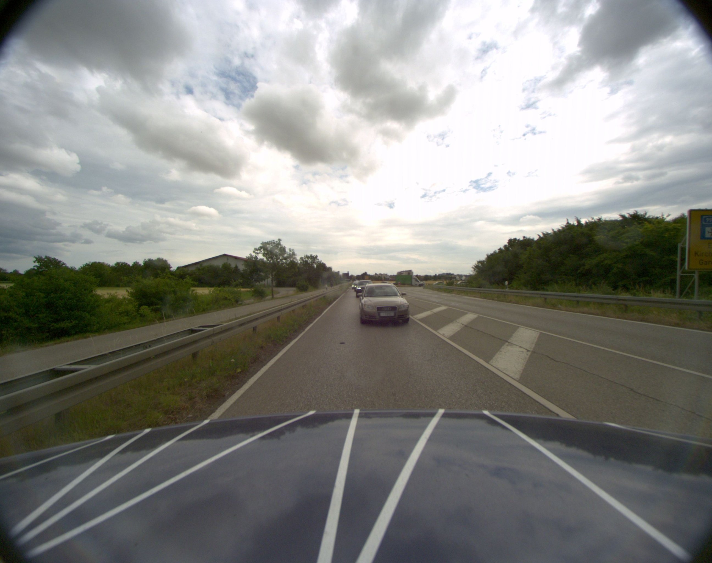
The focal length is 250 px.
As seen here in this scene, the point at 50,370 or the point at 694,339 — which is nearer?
the point at 50,370

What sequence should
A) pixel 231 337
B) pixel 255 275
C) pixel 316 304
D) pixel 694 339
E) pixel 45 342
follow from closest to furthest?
pixel 231 337 < pixel 694 339 < pixel 45 342 < pixel 316 304 < pixel 255 275

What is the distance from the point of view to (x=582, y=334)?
7.01m

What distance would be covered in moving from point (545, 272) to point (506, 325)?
1691cm

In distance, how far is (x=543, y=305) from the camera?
43.0ft

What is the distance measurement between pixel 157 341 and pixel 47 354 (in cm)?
222

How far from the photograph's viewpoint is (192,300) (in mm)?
13952

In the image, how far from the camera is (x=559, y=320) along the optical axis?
367 inches

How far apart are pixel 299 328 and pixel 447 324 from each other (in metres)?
5.31

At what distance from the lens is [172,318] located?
12.2 metres

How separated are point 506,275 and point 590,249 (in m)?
13.7

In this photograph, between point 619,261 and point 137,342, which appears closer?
point 137,342

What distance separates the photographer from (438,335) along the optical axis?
7419mm

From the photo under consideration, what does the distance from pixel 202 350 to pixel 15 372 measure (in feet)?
14.9

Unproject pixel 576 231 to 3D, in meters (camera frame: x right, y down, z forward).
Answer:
(18.14, -4.33, 20.71)

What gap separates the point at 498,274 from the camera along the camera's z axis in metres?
32.7

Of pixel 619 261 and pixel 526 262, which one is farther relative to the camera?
pixel 526 262

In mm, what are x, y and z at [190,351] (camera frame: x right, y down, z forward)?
(-2518, 1009, 3775)

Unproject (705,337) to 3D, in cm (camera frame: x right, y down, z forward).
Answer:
(898, 136, 644)

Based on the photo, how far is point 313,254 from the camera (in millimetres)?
63722

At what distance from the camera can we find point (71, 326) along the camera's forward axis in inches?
297

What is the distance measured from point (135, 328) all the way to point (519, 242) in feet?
169

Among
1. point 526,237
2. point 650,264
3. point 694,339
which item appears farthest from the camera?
point 526,237
